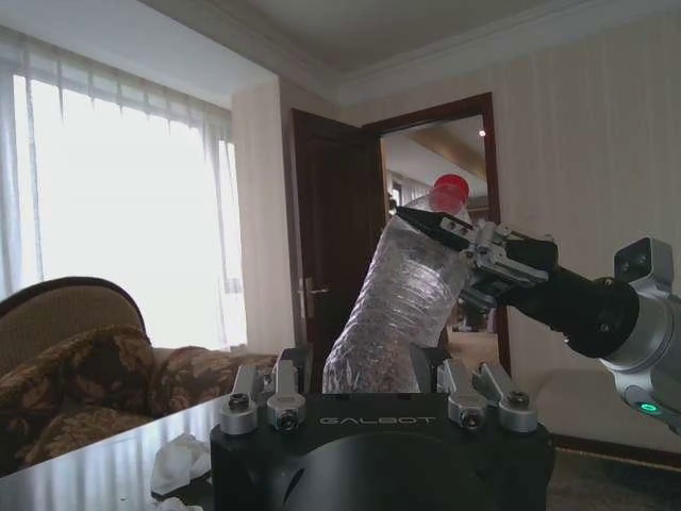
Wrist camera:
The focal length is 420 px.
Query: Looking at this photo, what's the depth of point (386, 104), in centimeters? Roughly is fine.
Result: Close to 295 centimeters.
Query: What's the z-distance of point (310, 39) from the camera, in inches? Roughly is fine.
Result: Roughly 103 inches.
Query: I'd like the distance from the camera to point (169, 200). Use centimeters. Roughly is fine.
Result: I'd say 289 centimeters.
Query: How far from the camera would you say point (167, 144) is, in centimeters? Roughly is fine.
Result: About 291 centimeters from the camera.
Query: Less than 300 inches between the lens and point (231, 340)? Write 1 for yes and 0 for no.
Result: 1
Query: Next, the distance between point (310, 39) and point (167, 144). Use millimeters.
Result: 1200 millimeters
